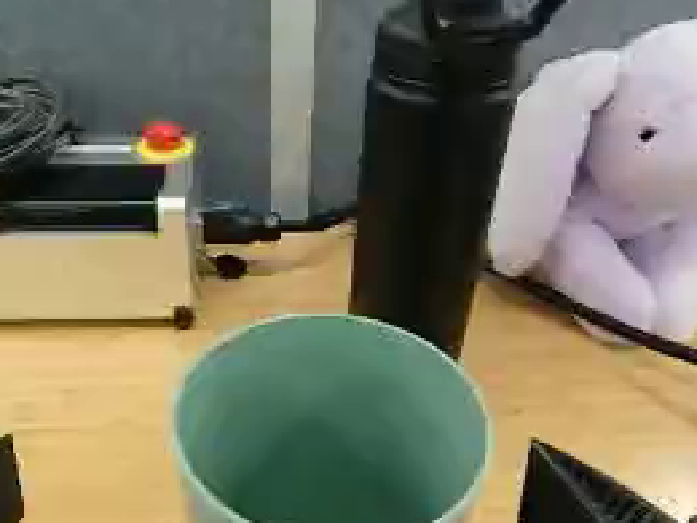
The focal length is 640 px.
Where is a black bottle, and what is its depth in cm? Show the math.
Location: (443, 79)
Edges: (368, 93), (505, 138)
Apparent size = sqrt((505 - 368)^2 + (138 - 93)^2) = 144 px
Physical size: about 6.9 cm
Distance = focal length * physical size / apparent size = 640 * 6.9 / 144 = 30.7 cm
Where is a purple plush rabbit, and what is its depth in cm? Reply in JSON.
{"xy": [652, 146], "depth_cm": 40.6}
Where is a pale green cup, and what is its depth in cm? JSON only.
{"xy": [331, 430], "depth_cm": 23.6}
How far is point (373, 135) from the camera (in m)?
0.324
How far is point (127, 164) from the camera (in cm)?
48.3
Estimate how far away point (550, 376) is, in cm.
44.8
